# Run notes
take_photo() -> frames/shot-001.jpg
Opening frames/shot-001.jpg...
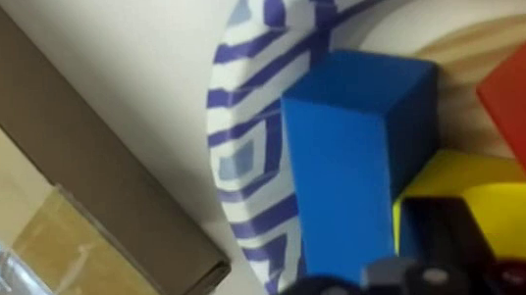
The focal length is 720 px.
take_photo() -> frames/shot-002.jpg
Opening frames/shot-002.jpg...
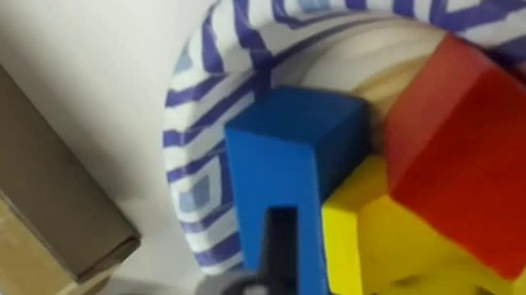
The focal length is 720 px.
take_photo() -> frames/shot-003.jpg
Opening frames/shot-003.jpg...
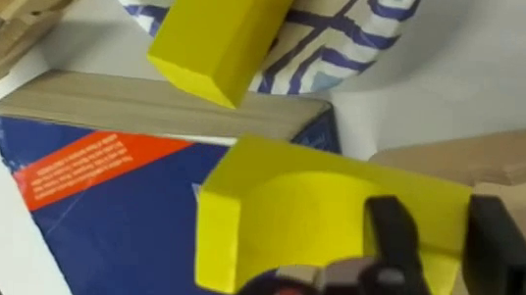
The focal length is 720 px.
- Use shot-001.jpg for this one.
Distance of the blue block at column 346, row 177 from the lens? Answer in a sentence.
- Looking through the camera, the blue block at column 346, row 177 is about 17.8 cm away.
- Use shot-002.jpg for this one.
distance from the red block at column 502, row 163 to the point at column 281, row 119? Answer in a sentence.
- The distance of the red block at column 502, row 163 from the point at column 281, row 119 is about 6.5 cm.
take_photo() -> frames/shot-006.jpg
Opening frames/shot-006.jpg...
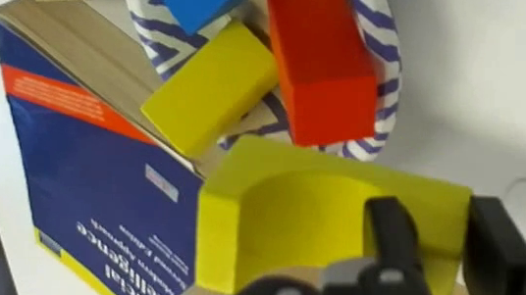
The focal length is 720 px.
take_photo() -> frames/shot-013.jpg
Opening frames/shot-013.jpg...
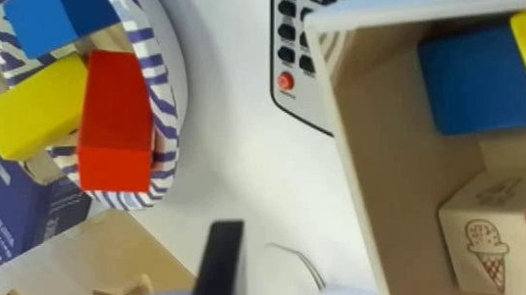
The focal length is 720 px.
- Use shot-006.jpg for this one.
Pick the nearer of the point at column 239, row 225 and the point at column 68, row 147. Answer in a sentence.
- Comparing the point at column 239, row 225 with the point at column 68, row 147, the nearer to the camera is the point at column 239, row 225.
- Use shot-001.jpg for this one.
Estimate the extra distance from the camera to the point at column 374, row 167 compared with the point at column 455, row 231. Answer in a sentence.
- The depth of the point at column 374, row 167 exceeds that of the point at column 455, row 231 by 2.5 cm.
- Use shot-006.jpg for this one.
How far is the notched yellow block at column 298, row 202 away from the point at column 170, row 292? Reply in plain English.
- Straight-line distance, the notched yellow block at column 298, row 202 to the point at column 170, row 292: 33.5 cm.
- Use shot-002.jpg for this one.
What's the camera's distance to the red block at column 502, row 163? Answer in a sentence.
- The distance between the lens and the red block at column 502, row 163 is 14.2 cm.
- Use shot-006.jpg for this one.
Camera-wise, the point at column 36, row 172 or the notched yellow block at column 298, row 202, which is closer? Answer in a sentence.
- The nearer to the camera, of the point at column 36, row 172 and the notched yellow block at column 298, row 202, is the notched yellow block at column 298, row 202.
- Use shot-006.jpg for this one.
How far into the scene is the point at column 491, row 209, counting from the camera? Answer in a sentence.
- In camera coordinates, the point at column 491, row 209 has a depth of 15.8 cm.
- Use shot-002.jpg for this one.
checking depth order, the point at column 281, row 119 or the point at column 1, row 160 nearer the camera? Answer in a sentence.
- Checking the point at column 281, row 119 against the point at column 1, row 160, the one with less depth is the point at column 281, row 119.
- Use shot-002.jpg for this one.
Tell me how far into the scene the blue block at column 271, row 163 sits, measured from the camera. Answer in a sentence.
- Looking through the camera, the blue block at column 271, row 163 is about 18.2 cm away.
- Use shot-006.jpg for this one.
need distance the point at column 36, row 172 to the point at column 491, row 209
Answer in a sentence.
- The estimated distance from the point at column 491, row 209 to the point at column 36, row 172 is 43.0 cm.
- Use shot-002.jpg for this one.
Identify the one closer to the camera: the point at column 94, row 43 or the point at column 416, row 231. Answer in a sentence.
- Of the point at column 94, row 43 and the point at column 416, row 231, the camera is closer to the point at column 416, row 231.
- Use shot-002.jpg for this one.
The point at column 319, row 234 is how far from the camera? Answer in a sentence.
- The camera is separated from the point at column 319, row 234 by 18.2 cm.
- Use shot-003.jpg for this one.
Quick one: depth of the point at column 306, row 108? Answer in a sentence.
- As far as I can tell, the point at column 306, row 108 is 31.5 cm from the camera.
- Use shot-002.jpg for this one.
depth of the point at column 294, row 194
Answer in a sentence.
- The range from the camera to the point at column 294, row 194 is 18.1 cm.
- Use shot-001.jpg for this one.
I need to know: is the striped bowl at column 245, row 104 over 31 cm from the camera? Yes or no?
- no
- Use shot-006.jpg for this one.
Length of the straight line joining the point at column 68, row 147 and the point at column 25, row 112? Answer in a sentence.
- The Euclidean distance from the point at column 68, row 147 to the point at column 25, row 112 measures 4.2 cm.
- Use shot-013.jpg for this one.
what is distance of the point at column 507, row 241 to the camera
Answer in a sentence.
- The z-distance from the camera to the point at column 507, row 241 is 20.7 cm.
